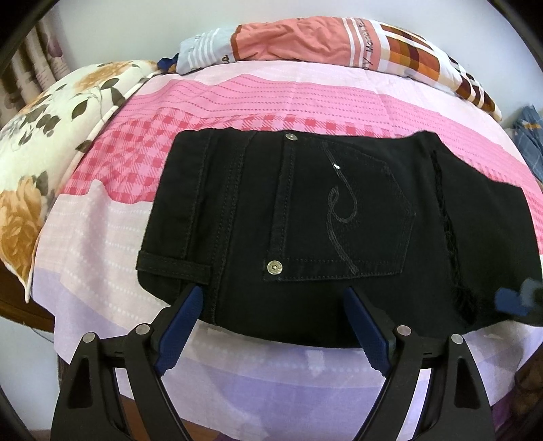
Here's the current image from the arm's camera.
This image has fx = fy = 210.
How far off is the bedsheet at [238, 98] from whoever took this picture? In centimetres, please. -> about 28.6 centimetres
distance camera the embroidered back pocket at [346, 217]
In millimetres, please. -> about 151 millimetres
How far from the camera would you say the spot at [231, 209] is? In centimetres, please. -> about 14.4 centimetres
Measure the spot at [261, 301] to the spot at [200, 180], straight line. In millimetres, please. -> about 96 millimetres
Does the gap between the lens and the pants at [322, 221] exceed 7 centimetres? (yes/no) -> yes
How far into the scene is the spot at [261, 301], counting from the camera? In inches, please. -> about 4.9 inches
